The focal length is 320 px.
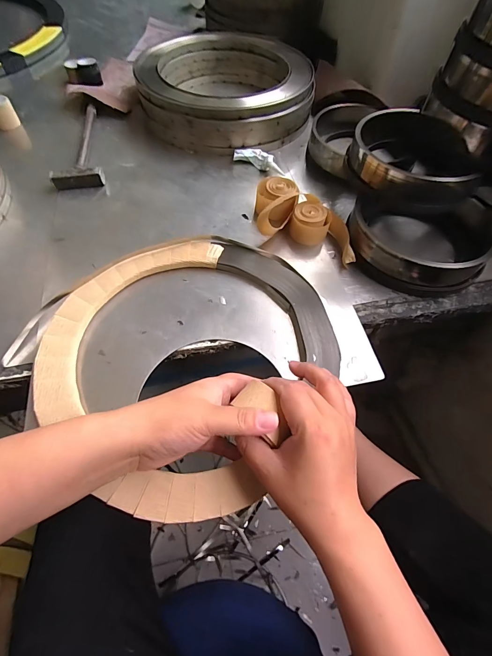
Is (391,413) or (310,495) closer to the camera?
(310,495)

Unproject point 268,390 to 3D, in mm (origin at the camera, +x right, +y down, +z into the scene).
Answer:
(19, 52, 267)

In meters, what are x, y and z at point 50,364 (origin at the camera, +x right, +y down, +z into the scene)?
(-0.195, 0.037, 0.319)

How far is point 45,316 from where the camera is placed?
0.359 meters

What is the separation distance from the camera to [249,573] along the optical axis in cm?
85.8

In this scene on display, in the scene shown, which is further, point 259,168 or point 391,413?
point 391,413

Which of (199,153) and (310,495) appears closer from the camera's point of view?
(310,495)

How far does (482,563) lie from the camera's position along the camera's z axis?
30.8 centimetres

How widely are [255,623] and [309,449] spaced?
41.1 cm

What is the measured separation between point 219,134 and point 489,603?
0.672 m

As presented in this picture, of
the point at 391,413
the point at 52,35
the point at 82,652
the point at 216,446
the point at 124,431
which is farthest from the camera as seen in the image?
the point at 391,413

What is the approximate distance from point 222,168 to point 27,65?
55.5 cm

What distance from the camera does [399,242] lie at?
0.472 m

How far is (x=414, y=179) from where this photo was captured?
41.5cm

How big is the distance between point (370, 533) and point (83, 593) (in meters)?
0.362

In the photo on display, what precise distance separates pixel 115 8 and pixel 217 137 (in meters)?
0.774

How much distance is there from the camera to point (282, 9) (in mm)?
707

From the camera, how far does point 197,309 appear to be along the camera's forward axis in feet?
1.236

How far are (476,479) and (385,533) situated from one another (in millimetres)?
582

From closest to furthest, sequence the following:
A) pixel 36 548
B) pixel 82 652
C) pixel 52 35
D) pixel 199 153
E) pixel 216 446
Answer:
pixel 216 446
pixel 82 652
pixel 36 548
pixel 199 153
pixel 52 35

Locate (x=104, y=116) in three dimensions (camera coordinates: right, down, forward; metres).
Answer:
(-0.264, -0.394, 0.595)

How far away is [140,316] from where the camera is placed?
0.369 meters

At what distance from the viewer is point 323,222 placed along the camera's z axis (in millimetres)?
432
